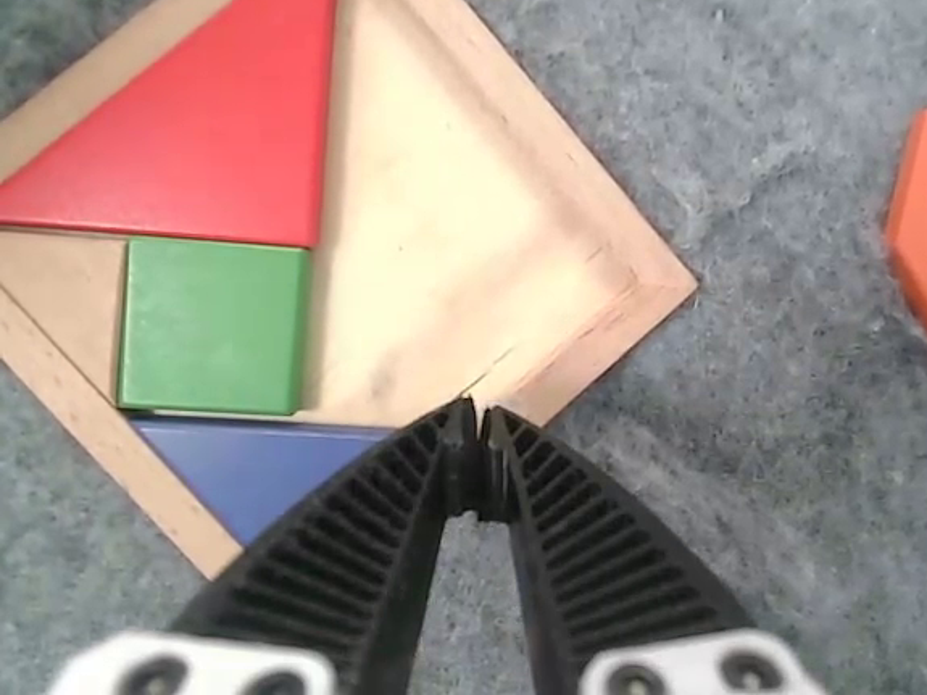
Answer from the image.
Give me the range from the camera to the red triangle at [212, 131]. 15.8 centimetres
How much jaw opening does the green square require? 3.8 centimetres
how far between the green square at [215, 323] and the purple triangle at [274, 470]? 3.4 centimetres
